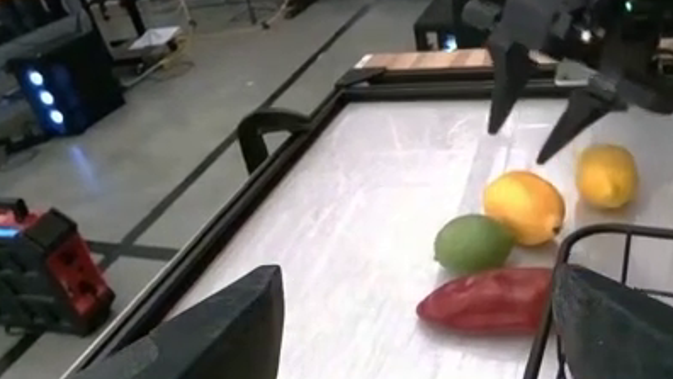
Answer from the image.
Operator: Roughly how much farther back than point (400, 196) is point (366, 99)? Roughly is fine.
Robot: 211 mm
Operator: Which object has the greater depth, point (208, 51) or point (293, 342)?
Robot: point (208, 51)
Operator: Depth to point (633, 128), please. Roughly is fine.
Robot: 554 mm
Operator: Tell me: point (337, 28) or point (211, 19), which is nearer the camera?
Robot: point (337, 28)
Operator: Find the real distance, not the image one, between point (400, 196) and point (211, 19). Roughly is fine.
Robot: 4608 mm
